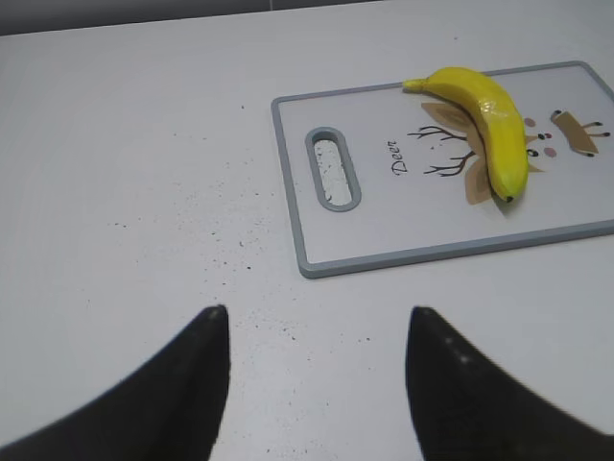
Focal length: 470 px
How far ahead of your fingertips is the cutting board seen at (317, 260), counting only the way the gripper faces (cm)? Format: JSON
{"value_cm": 23.6}
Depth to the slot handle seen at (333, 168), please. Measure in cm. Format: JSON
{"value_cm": 43.5}
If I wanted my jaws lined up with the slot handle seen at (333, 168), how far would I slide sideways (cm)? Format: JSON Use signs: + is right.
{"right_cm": 1.8}
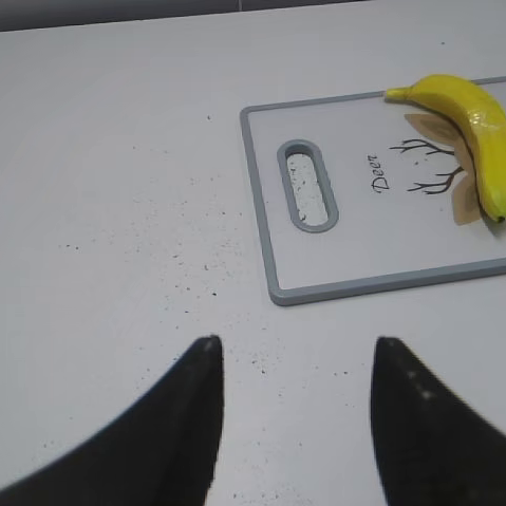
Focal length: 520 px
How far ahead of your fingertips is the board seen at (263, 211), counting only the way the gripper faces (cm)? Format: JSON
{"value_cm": 29.6}
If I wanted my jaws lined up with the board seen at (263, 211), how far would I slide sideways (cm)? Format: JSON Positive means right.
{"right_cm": -2.4}
